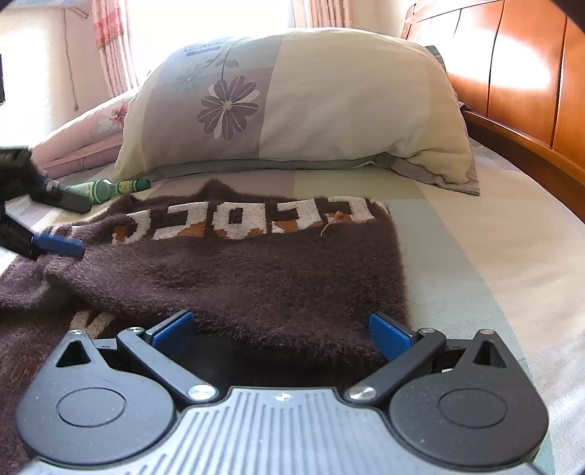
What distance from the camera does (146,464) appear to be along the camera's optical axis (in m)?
0.03

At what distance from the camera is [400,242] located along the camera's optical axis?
23.7 centimetres

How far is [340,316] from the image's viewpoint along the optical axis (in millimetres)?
143

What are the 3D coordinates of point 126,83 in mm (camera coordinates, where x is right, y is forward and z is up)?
(-1330, 1712, 1416)

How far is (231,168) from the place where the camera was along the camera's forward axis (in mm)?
428

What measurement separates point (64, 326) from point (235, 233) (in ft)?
0.59

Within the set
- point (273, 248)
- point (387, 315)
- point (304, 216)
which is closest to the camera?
point (387, 315)

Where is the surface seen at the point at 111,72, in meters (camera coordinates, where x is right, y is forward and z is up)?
(-1.492, 1.644, 1.549)

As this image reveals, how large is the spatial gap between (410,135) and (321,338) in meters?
0.32

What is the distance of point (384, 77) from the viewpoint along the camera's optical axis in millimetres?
314

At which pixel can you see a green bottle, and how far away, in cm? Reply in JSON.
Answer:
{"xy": [110, 188], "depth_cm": 43.6}

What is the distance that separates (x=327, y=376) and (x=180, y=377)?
0.289 ft

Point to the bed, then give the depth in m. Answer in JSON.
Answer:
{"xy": [494, 238], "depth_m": 0.223}

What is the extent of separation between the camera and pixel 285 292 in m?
0.17

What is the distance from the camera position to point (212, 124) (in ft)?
1.26

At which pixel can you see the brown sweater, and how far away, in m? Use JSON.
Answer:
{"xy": [238, 270], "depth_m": 0.194}

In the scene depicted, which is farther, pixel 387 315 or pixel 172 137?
pixel 172 137

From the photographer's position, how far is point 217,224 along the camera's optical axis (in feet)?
0.80

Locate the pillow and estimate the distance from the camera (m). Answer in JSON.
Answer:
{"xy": [293, 106], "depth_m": 0.349}

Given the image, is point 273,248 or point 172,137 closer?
point 273,248

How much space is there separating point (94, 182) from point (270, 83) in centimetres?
37.4
